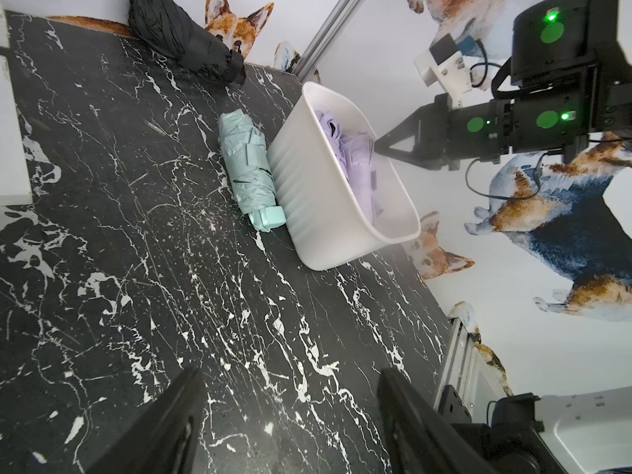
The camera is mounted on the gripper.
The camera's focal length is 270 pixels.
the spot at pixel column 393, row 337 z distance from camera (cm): 48.0
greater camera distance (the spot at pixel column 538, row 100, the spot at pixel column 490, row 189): spot at pixel column 490, row 189
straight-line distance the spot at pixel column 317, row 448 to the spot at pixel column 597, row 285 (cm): 57.9
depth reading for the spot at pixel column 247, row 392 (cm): 27.2
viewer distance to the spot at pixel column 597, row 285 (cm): 53.5
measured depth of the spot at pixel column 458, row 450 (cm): 6.2
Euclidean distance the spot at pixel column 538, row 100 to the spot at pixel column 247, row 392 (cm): 39.2
